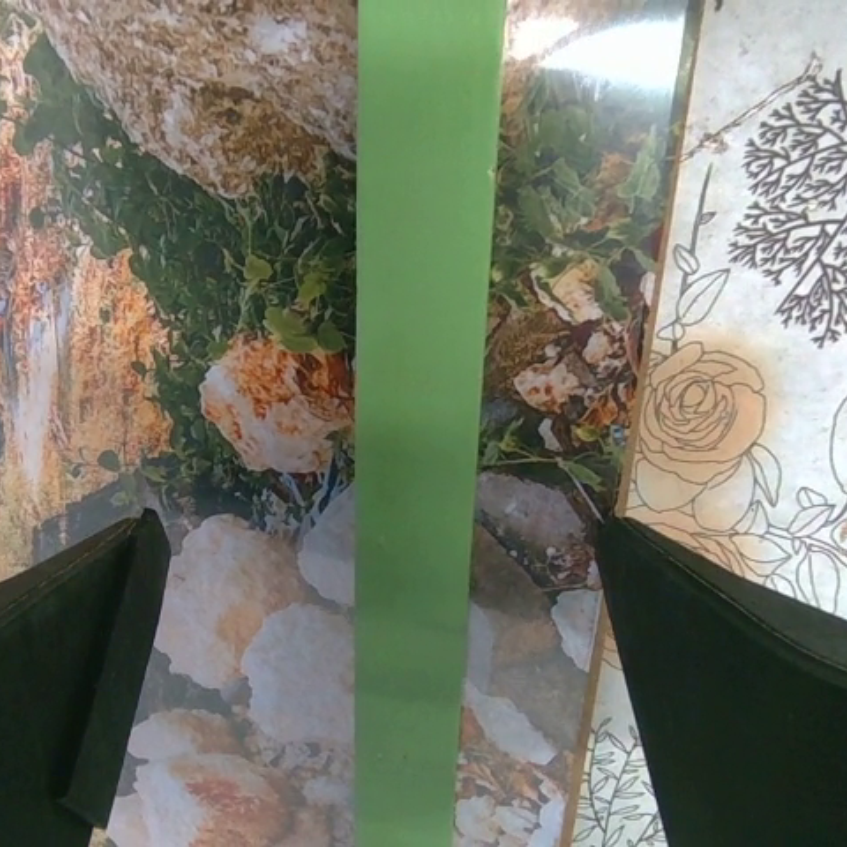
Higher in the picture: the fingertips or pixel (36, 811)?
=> the fingertips
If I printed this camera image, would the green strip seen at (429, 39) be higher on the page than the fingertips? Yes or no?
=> yes
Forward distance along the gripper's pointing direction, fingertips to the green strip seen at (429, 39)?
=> 31 millimeters
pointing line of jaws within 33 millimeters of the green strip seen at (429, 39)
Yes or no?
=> no
